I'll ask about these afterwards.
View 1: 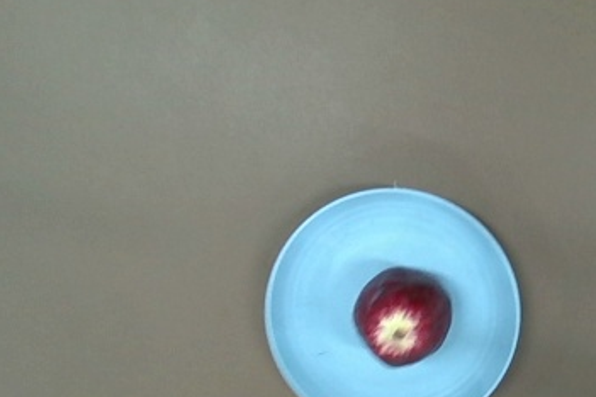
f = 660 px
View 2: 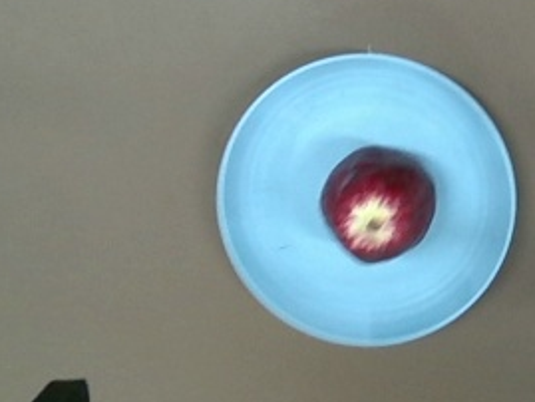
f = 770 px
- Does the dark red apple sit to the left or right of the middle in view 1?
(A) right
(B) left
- A
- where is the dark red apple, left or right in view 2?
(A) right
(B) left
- A
